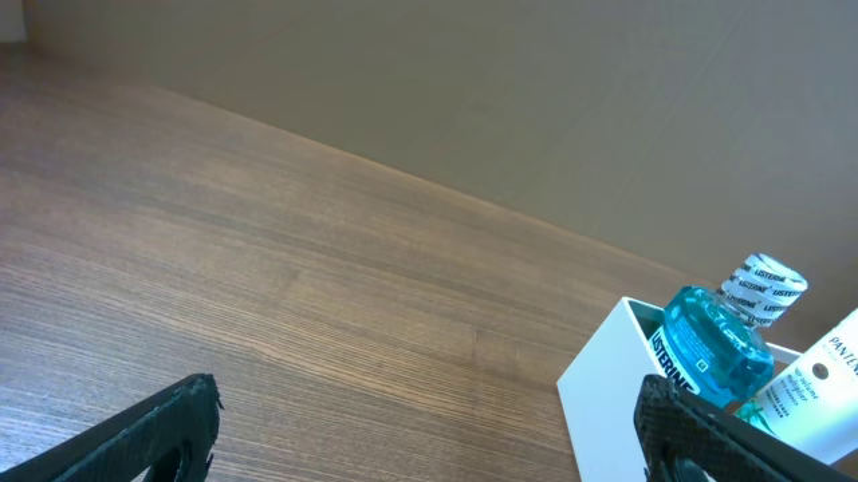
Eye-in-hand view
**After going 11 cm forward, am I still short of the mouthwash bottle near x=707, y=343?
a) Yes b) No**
a) Yes

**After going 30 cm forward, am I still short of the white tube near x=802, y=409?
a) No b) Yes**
a) No

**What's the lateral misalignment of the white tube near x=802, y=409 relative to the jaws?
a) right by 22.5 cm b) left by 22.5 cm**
a) right by 22.5 cm

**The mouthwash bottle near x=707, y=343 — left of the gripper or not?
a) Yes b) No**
b) No

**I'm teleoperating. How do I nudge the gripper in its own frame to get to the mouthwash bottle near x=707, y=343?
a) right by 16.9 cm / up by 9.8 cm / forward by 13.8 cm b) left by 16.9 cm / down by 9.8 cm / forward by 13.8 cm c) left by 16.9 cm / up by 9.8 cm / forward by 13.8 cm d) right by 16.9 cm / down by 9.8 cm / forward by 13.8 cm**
d) right by 16.9 cm / down by 9.8 cm / forward by 13.8 cm

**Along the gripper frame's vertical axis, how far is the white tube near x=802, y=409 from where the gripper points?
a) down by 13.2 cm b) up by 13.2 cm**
a) down by 13.2 cm

